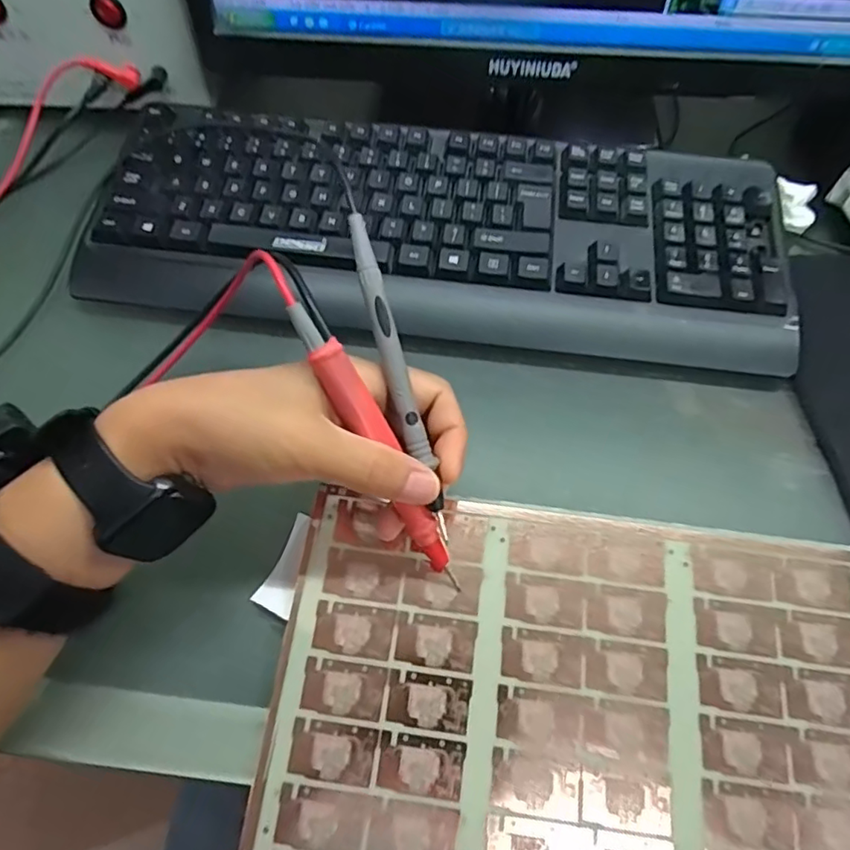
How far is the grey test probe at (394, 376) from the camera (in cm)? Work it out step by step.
Opposite edges: (349, 220), (445, 543)
Physical size: about 14.4 cm
Apparent size = sqrt((445 - 349)^2 + (543 - 220)^2) = 337 px
Focal length: about 570 px
Distance = focal length * physical size / apparent size = 570 * 14.4 / 337 = 24.4 cm
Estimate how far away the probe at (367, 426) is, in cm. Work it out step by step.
Opposite edges: (265, 253), (459, 586)
Physical size: about 16.5 cm
Apparent size = sqrt((459 - 265)^2 + (586 - 253)^2) = 385 px
Distance = focal length * physical size / apparent size = 570 * 16.5 / 385 = 24.4 cm
